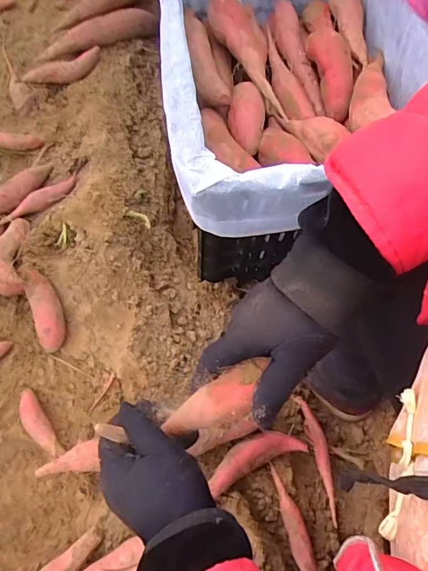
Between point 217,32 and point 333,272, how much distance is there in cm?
54.1

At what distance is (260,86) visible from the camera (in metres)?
0.619

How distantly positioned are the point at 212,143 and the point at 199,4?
1.064 ft

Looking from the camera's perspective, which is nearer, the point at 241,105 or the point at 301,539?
the point at 301,539

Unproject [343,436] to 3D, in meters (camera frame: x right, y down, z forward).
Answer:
(0.194, 0.228, 0.648)

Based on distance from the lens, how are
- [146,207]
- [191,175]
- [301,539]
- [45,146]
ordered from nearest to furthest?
[191,175]
[301,539]
[146,207]
[45,146]

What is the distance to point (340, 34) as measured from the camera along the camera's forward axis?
0.637m

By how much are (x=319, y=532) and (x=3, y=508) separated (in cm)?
41.3

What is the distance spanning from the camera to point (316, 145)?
1.829 feet

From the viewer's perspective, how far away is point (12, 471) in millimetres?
578

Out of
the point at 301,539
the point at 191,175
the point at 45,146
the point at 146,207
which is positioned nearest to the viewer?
the point at 191,175

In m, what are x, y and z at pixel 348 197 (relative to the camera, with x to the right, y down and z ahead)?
(0.087, -0.057, 0.281)

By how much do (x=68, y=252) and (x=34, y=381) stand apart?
0.194 metres

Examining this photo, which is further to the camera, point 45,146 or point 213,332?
point 45,146

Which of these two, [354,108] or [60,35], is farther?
[60,35]

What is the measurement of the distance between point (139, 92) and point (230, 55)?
0.645 feet

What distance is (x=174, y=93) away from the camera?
508mm

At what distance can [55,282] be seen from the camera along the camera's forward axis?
63.5 cm

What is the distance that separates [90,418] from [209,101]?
1.551ft

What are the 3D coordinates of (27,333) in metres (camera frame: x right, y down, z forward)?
(-0.280, 0.072, 0.647)

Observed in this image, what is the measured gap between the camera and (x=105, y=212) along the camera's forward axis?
644mm

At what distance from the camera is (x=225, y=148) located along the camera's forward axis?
0.538m

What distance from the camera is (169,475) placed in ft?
0.954
